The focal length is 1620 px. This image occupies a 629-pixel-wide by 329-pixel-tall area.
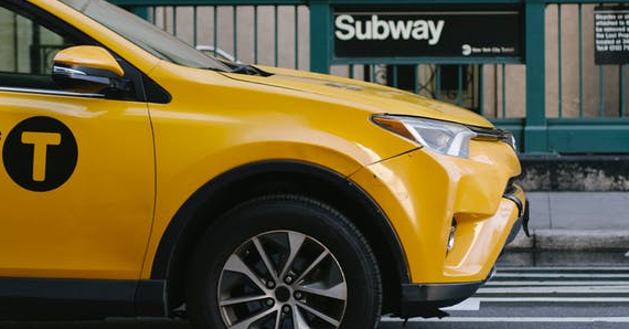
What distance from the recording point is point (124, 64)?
6.27m

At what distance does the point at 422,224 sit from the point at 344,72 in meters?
7.39

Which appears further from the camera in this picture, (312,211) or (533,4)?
(533,4)

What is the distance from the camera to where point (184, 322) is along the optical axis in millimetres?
7796

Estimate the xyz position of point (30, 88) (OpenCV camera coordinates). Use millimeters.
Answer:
(-1112, -296, 6347)

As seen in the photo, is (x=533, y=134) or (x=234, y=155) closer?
(x=234, y=155)

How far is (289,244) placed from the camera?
622 cm

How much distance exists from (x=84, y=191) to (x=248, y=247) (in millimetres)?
664

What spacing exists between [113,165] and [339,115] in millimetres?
889

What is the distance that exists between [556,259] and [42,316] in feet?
15.0

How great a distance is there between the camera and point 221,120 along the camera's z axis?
245 inches

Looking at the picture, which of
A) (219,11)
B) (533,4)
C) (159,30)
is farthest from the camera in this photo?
(219,11)

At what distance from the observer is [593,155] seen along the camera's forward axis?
40.0 feet

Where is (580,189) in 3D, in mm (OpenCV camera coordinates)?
(1984, 184, 12102)

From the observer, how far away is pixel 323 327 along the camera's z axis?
20.6 feet

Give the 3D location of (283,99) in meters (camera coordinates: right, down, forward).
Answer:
(-0.12, -0.25, 6.28)

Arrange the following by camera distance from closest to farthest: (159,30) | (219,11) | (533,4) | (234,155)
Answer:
(234,155)
(159,30)
(533,4)
(219,11)

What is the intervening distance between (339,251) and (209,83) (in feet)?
2.69

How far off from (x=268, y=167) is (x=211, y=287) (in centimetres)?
51

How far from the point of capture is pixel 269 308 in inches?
246

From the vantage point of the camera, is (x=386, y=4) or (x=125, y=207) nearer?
(x=125, y=207)

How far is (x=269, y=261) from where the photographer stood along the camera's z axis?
623cm

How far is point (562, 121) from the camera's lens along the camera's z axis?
40.2 ft
